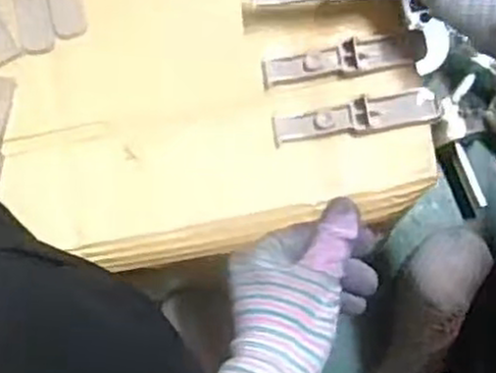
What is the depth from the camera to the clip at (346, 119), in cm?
44.5
